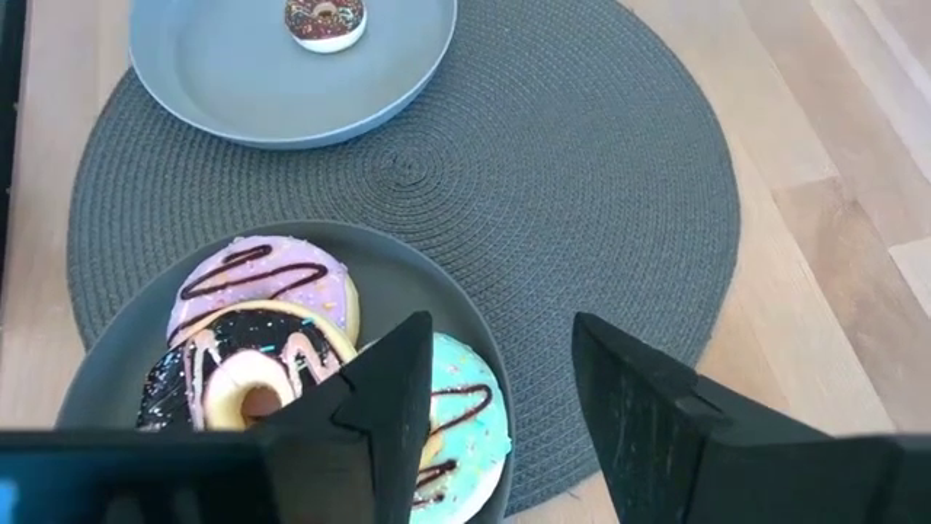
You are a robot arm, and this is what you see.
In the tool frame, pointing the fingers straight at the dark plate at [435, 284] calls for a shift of 2.5 cm to the left and 3.5 cm down.
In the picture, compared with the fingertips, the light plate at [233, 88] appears higher.
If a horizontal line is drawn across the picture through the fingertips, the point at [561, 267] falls above it.
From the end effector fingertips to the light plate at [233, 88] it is 25.5 cm.
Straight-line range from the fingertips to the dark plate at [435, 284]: 12.4 cm.
